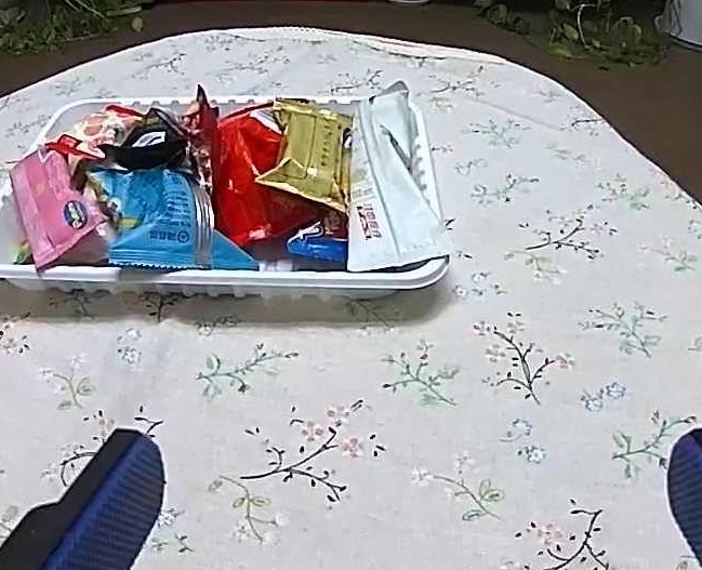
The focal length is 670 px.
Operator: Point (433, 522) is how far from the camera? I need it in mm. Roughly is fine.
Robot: 257
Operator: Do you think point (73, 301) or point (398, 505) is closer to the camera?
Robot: point (398, 505)
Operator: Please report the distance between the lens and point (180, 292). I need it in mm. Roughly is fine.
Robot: 355
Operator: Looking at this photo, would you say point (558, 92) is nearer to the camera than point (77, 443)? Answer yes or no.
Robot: no
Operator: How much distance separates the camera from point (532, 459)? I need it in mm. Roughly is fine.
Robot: 278
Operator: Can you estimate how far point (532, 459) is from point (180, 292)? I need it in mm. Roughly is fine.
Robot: 202
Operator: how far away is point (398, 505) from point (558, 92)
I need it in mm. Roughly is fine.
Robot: 398
